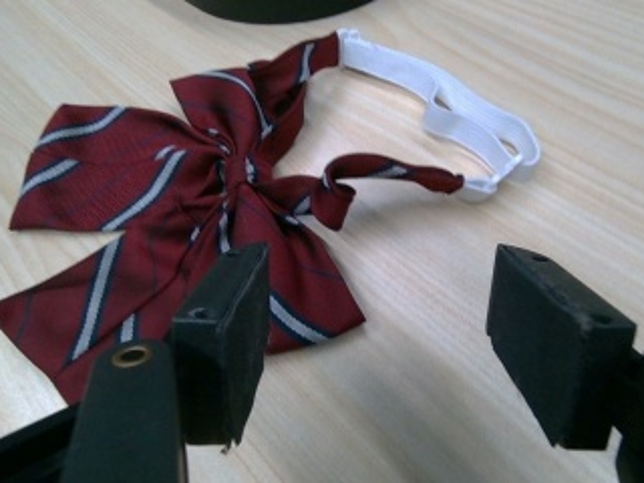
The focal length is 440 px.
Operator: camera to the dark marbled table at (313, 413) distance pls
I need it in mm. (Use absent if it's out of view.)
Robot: absent
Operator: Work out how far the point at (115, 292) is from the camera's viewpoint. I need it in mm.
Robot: 152
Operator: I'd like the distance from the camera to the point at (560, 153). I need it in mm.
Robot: 160
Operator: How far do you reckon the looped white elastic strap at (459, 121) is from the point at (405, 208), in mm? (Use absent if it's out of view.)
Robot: 42
